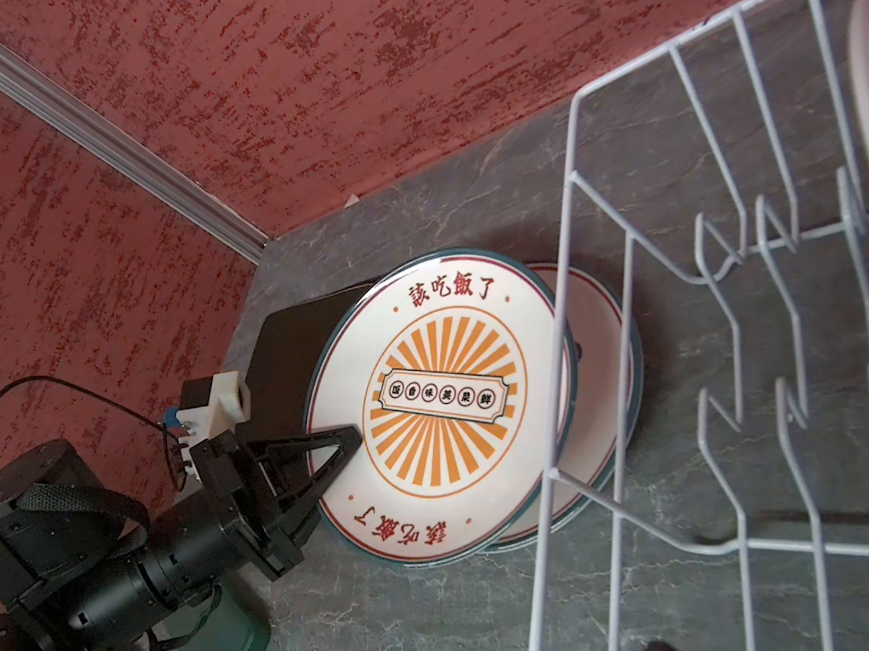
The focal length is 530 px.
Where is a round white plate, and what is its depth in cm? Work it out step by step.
Position in the image: (432, 372)
Edges: (418, 564), (437, 253)
Apparent size = √((437 - 418)² + (564 - 253)²) = 312 px
Actual size ≈ 20.0 cm
Depth = focal length × actual size / apparent size = 530 × 20.0 / 312 = 34.0 cm
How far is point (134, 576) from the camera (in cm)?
31.6
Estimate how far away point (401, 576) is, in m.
0.39
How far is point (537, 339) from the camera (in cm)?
33.4
